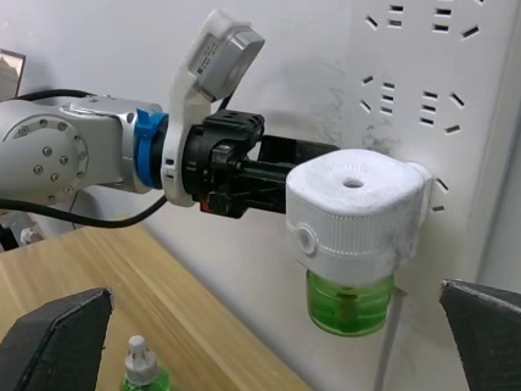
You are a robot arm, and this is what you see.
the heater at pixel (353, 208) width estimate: 63 mm
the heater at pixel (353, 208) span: 94 mm
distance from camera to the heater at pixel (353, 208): 196 mm
